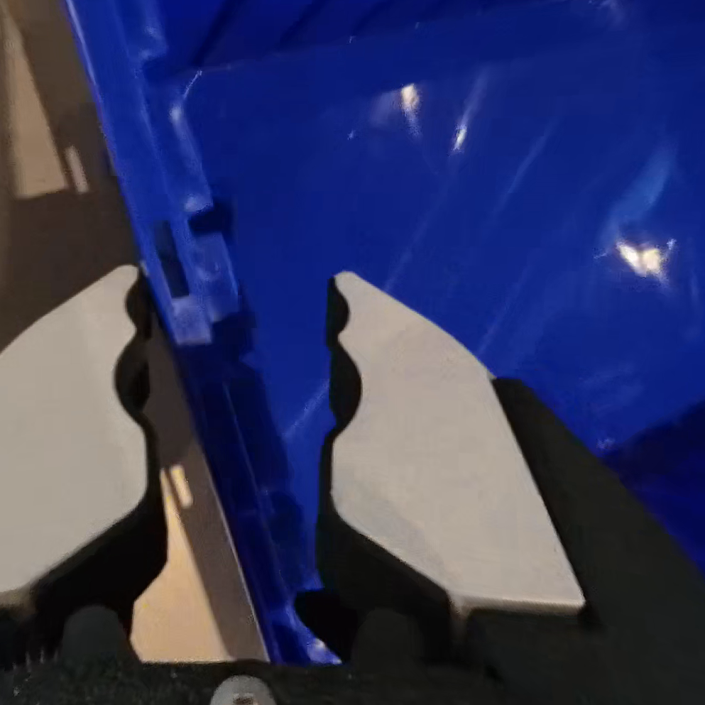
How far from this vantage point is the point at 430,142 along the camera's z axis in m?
0.243

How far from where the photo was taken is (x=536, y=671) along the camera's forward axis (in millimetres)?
61

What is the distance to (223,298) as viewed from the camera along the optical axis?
11.2 cm

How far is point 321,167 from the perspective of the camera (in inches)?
8.73

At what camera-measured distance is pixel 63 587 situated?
0.060m

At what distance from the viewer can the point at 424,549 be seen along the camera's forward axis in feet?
0.231

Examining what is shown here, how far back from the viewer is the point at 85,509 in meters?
0.066

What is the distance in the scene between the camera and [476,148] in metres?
0.255

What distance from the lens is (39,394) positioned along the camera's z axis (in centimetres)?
8.1
